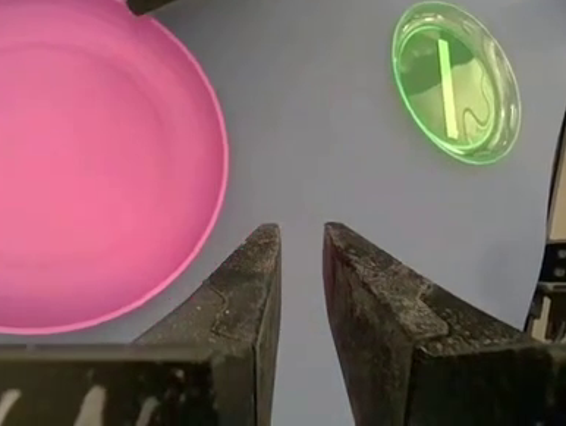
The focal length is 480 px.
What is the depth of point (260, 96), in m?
0.33
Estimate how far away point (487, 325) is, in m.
0.06
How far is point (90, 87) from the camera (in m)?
0.28
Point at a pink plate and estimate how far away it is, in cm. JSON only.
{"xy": [21, 144], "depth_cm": 25.2}
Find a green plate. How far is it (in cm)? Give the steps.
Pixel: (455, 78)
Opposite edges: (418, 5), (495, 160)
Span in pixels = sqrt((495 - 418)^2 + (160 - 5)^2) = 173 px
True span ≈ 15.7 cm
Depth = focal length * true span / span in pixels = 480 * 15.7 / 173 = 43.6 cm
